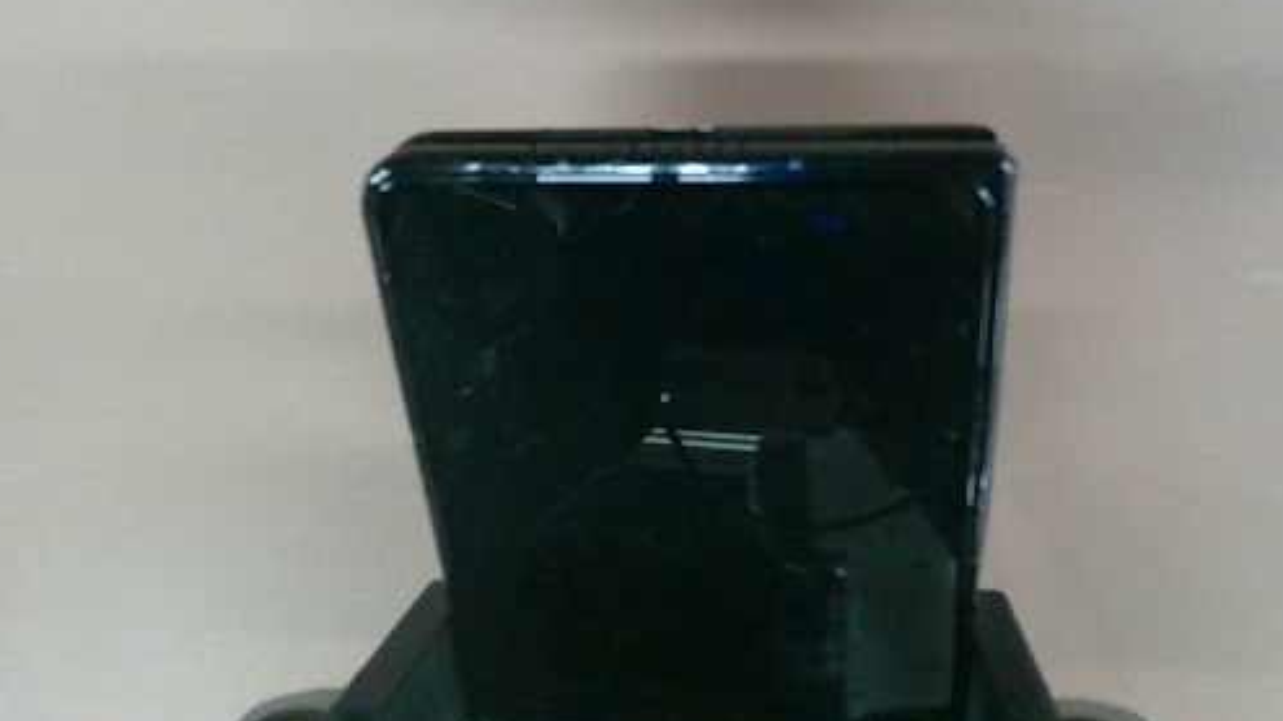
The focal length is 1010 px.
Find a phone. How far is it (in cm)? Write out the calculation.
Position in the image: (695, 359)
Edges: (428, 503), (983, 503)
Apparent size = 983 - 428 = 555 px
Actual size ≈ 7.0 cm
Distance from the camera = focal length * actual size / apparent size = 1010 * 7.0 / 555 = 12.7 cm
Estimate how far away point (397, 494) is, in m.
0.254
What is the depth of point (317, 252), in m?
0.226
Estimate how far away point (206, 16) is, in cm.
20.4
